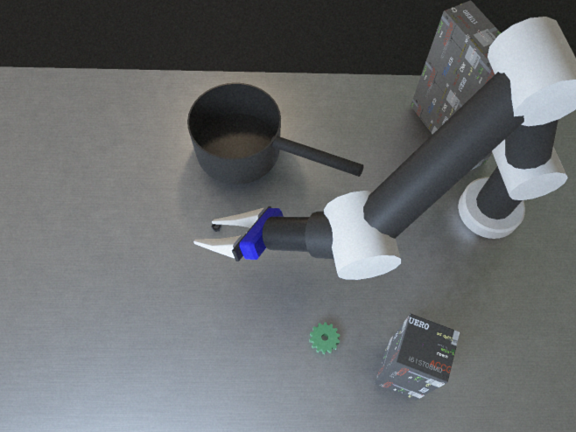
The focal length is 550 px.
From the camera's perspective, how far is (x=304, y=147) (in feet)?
3.12

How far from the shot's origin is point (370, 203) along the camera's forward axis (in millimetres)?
711

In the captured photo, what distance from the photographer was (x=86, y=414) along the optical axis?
0.86 meters

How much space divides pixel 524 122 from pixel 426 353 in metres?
0.32

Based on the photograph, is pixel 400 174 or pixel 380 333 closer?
pixel 400 174

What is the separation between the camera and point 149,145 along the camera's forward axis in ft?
3.52

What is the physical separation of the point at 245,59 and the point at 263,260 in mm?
1172

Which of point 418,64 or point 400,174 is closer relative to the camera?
point 400,174

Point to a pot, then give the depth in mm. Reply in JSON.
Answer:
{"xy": [244, 133], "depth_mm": 1084}

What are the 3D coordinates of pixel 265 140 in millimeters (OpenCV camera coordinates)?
(-44, -150, 1078)

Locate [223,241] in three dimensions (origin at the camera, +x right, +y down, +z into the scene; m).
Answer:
(-0.097, 0.039, 0.827)

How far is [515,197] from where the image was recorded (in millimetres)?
858

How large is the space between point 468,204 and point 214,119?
0.52 meters

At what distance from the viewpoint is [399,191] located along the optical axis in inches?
27.12

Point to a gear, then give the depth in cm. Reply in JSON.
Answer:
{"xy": [326, 332], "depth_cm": 90.6}

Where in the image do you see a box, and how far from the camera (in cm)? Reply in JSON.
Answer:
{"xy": [417, 358], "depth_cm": 72.1}

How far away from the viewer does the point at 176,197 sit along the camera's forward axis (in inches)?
40.35

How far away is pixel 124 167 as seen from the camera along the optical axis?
41.37 inches

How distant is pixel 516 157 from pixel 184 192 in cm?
58.1

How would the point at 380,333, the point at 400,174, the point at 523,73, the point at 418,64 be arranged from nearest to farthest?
the point at 523,73
the point at 400,174
the point at 380,333
the point at 418,64
